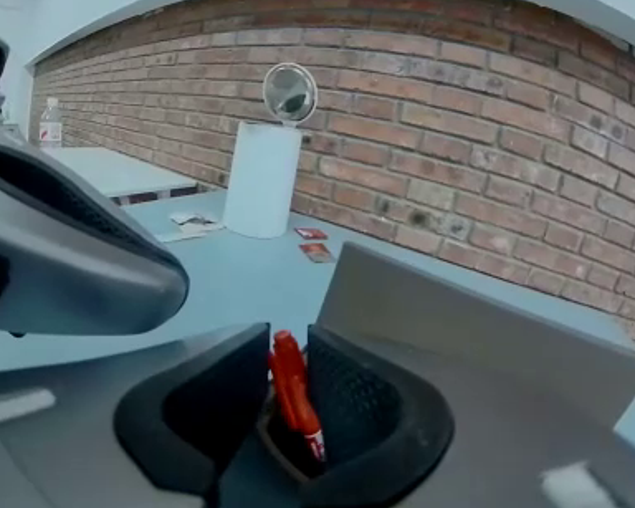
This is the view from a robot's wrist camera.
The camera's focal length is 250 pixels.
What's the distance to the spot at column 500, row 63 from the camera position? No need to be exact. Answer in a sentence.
Its depth is about 400 millimetres.
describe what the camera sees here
A wrist or gripper camera view with black gripper fingers around red pen-like objects, over a pale blue table with a white roll and small red packets beside a brick wall.
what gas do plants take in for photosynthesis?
Carbon dioxide
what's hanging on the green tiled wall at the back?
The wall is brown-red brick, not green tile.
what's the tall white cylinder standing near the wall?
Looks like a paper towel roll
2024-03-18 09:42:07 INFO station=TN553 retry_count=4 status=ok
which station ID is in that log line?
The station ID is TN553.
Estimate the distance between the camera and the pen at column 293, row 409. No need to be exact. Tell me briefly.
Maybe 112 millimetres.
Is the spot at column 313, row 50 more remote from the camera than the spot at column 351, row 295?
Yes.
